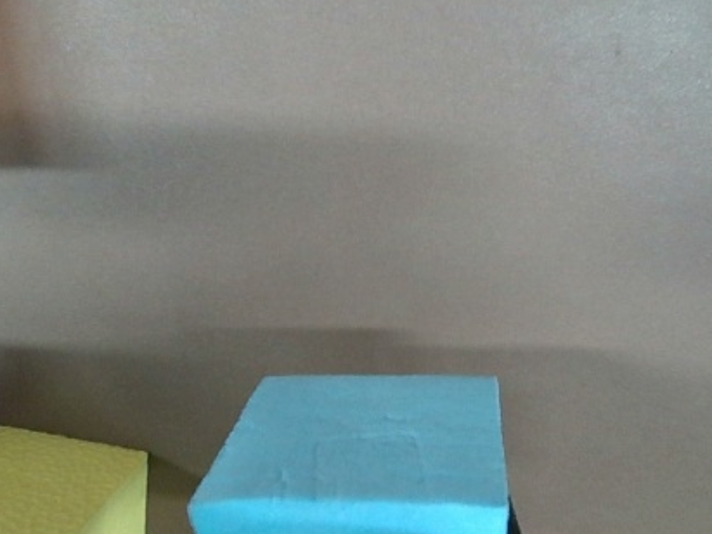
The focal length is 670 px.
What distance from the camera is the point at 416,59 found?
205mm

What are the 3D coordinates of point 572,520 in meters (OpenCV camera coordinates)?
(0.078, 0.091, 0.233)

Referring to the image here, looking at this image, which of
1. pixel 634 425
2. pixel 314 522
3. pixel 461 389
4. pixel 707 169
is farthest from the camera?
pixel 634 425

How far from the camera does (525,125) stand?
20.4 cm

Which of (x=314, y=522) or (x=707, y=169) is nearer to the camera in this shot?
(x=314, y=522)

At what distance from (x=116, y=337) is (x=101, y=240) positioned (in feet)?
0.114

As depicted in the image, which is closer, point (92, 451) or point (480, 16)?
point (480, 16)

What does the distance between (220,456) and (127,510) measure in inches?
5.06

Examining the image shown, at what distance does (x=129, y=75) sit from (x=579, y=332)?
16.8cm

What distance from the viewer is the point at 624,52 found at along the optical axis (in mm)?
195

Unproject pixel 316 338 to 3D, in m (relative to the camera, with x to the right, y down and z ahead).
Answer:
(-0.013, 0.025, 0.232)

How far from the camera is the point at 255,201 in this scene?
22.4 centimetres

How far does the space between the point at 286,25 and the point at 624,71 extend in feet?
0.341

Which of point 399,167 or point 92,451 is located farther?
point 92,451

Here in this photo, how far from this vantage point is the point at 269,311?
233mm

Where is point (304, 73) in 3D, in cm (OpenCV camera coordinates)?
(-1.6, -6.0, 21.2)

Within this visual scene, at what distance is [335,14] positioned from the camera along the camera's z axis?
206mm

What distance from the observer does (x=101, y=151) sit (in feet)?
0.749

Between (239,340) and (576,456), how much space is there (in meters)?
0.124

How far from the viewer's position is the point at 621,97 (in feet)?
0.649

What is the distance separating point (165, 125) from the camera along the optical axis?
223 mm

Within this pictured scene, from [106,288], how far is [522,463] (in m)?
0.157

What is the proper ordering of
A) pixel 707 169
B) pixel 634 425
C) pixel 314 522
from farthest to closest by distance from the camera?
pixel 634 425 > pixel 707 169 > pixel 314 522
